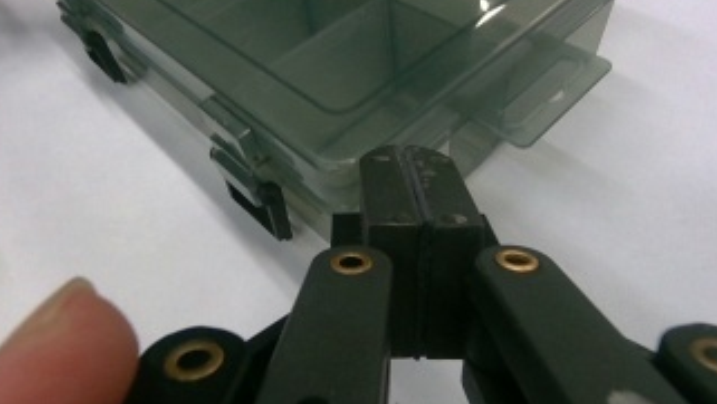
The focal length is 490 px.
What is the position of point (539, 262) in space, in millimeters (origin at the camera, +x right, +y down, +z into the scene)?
(27, 9, 73)

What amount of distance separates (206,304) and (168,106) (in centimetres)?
9.6

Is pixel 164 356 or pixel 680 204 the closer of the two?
pixel 164 356

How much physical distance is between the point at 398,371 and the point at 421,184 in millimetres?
59

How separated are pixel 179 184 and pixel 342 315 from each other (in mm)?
129

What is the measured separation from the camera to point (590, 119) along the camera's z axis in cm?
16.8

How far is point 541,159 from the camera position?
0.526ft

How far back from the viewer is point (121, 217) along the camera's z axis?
0.17m

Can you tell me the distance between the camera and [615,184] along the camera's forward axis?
15.1cm

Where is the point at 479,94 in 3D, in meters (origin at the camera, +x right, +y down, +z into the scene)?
(0.032, -0.028, 0.127)

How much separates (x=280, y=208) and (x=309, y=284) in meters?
0.07

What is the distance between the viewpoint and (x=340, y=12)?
0.583 feet

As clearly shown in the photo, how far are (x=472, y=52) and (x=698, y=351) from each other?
0.09 m

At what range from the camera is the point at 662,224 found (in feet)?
0.46

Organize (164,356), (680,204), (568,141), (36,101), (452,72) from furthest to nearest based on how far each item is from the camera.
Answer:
1. (36,101)
2. (568,141)
3. (680,204)
4. (452,72)
5. (164,356)

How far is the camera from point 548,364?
5.3 cm

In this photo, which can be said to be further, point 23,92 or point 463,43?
point 23,92

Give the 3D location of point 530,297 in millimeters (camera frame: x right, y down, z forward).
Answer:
(23, 13, 65)

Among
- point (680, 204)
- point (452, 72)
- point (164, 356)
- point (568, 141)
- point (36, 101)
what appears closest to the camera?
point (164, 356)

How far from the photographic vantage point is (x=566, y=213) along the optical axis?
147 millimetres

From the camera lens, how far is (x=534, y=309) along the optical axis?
6.2 cm

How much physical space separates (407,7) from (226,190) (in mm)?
85
